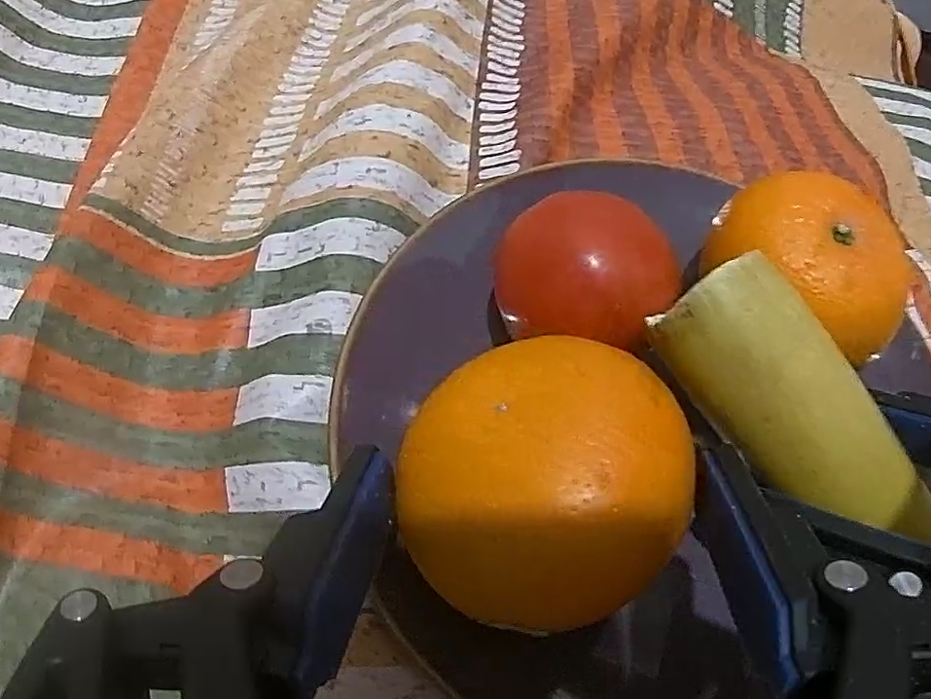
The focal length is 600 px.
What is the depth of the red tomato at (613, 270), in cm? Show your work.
Actual span ≈ 4.8 cm
Opposite edges: (494, 255), (682, 279)
Apparent span = √((682 - 494)² + (279 - 255)²) = 190 px
Depth = focal length · actual span / apparent span = 600 · 4.8 / 190 = 15.2 cm
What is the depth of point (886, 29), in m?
0.398
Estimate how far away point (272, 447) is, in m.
0.136
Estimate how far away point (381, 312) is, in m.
0.153
